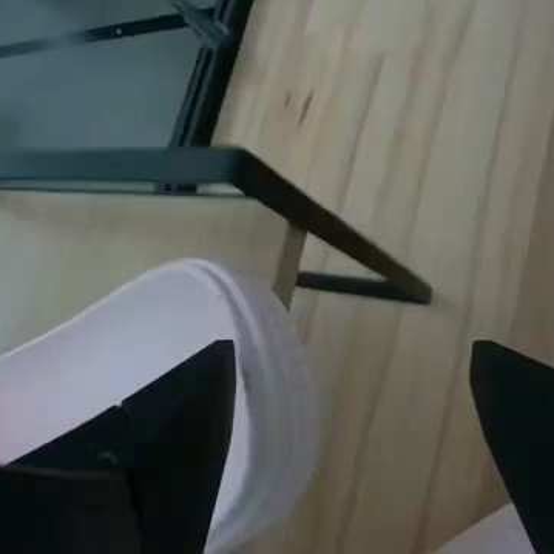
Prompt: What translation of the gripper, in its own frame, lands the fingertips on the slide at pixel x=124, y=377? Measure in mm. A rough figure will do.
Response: Left by 68mm; down by 25mm; forward by 38mm.

